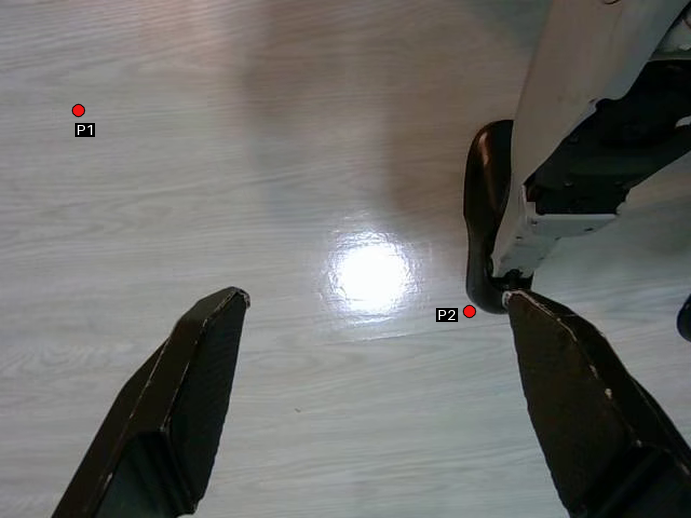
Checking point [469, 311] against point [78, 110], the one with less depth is point [78, 110].
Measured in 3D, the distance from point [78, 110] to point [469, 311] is 18.8 in.
